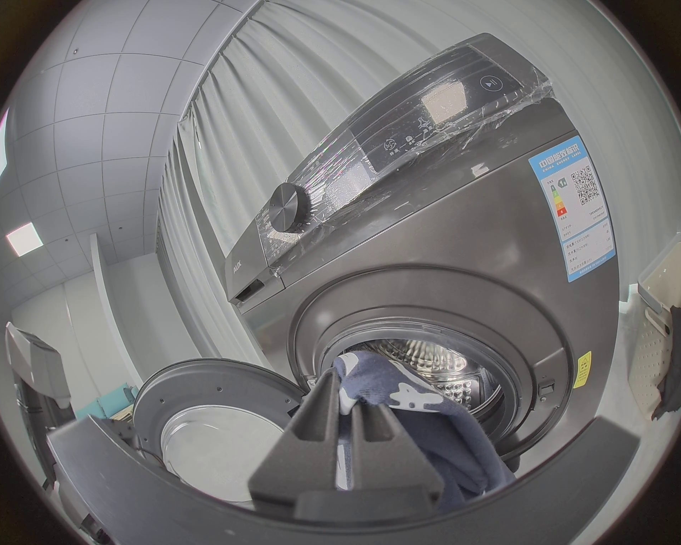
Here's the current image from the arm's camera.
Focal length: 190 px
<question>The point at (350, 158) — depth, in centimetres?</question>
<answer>approximately 16.2 centimeters</answer>
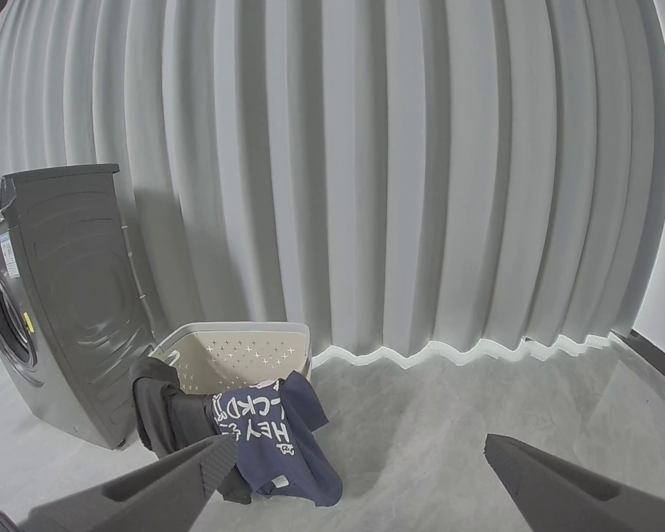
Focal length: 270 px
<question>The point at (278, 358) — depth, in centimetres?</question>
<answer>approximately 69.2 centimeters</answer>
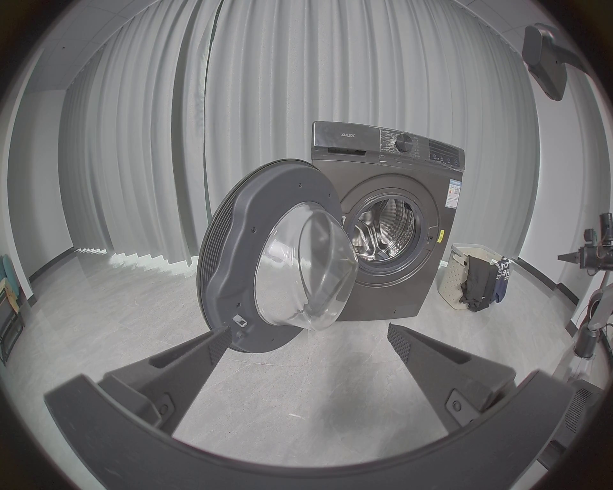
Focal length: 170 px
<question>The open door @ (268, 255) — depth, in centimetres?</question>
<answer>approximately 27.1 centimeters</answer>
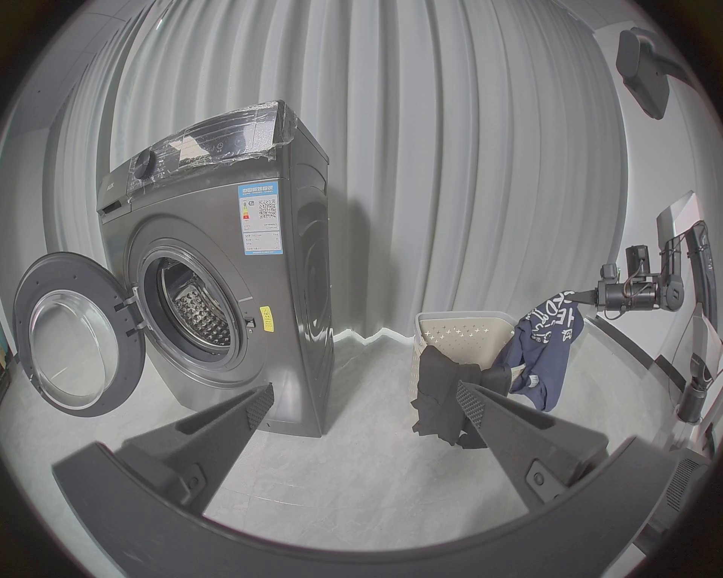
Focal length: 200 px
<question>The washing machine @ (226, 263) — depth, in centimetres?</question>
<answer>approximately 30.2 centimeters</answer>
